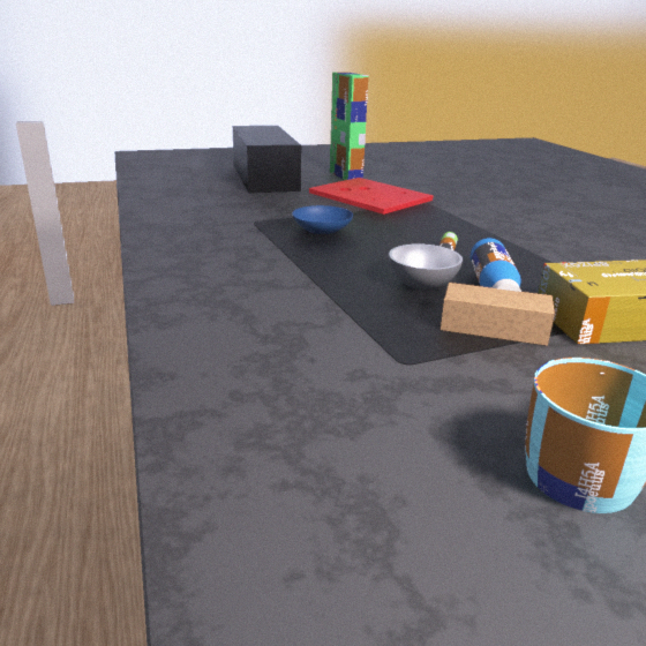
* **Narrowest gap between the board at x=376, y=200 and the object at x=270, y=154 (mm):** 21
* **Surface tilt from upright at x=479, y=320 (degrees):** 0
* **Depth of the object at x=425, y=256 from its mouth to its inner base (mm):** 31
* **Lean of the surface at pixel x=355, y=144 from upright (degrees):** 0
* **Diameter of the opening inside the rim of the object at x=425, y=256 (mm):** 78
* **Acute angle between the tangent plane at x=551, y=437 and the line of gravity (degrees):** 2
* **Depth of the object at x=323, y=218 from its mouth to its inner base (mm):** 20
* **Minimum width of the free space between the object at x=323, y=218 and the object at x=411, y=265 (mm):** 146
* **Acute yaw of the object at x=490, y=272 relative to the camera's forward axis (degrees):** 4
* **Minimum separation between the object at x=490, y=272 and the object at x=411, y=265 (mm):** 19
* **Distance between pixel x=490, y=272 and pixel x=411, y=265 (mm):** 86
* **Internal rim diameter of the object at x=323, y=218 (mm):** 87
